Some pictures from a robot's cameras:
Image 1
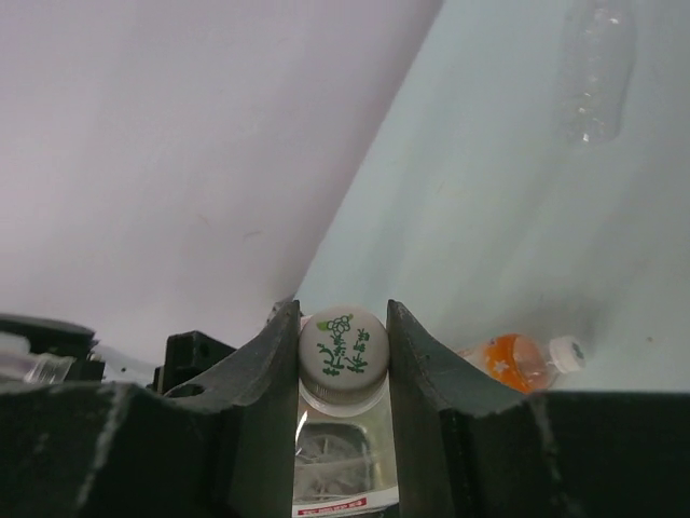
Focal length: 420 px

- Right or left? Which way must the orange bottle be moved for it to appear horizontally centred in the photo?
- left
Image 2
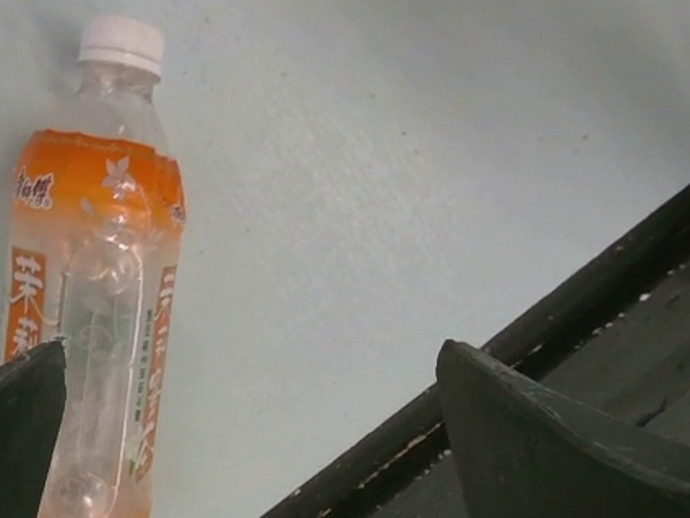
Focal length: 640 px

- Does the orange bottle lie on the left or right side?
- left
